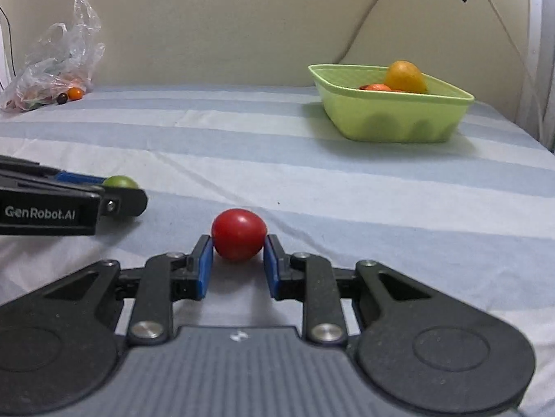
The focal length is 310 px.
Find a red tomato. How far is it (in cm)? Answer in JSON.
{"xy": [238, 240], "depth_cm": 13.9}
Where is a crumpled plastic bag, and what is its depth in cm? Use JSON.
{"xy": [56, 63], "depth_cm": 54.0}
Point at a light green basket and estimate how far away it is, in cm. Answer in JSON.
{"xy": [391, 120], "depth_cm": 25.7}
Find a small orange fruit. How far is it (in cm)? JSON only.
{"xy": [75, 94], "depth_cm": 54.9}
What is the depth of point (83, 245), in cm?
18.3
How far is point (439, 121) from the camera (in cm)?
25.2
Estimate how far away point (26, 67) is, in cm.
52.4
